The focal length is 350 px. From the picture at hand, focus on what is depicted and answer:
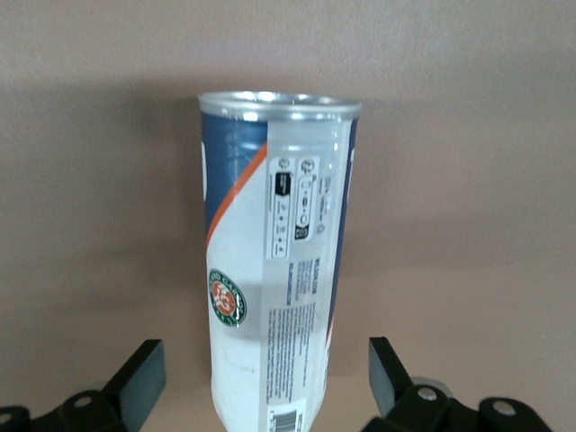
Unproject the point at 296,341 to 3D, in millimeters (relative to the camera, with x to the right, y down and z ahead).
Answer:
(3, 62, 173)

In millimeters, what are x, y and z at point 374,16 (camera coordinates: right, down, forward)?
(44, -105, 181)

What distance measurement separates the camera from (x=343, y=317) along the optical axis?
25.5 cm

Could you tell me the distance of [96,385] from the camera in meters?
0.27

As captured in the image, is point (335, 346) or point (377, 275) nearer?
point (377, 275)

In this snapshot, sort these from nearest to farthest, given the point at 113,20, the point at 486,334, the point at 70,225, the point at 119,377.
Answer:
the point at 119,377 < the point at 113,20 < the point at 70,225 < the point at 486,334

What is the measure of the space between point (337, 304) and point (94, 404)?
17.5 cm

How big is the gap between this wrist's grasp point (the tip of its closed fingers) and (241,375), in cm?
3.3

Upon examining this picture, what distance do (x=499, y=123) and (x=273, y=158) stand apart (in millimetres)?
153

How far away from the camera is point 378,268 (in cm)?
24.1

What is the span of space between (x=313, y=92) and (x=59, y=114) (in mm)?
141

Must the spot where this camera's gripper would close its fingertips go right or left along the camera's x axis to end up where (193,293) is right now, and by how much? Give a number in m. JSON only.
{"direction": "left", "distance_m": 0.056}

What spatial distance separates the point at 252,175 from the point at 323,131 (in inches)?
1.29

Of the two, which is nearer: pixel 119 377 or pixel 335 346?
pixel 119 377

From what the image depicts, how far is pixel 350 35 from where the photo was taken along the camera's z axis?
183mm

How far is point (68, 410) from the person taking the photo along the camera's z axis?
0.326 feet

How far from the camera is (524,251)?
0.24 meters

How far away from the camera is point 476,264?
243mm

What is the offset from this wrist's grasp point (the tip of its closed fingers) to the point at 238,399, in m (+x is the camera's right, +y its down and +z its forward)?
(-0.017, 0.040, 0.026)

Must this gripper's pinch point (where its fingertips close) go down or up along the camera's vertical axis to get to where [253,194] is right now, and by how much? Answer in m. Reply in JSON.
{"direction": "up", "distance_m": 0.069}

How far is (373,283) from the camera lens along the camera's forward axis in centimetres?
24.5

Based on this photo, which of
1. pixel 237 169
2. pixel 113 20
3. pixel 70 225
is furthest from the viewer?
pixel 70 225

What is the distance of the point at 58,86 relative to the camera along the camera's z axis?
0.18 m

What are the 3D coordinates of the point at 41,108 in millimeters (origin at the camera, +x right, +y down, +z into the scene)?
(-136, -60, 189)

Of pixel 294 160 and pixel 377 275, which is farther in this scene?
pixel 377 275

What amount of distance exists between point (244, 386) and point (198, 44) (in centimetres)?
18.2

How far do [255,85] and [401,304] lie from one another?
0.592 ft
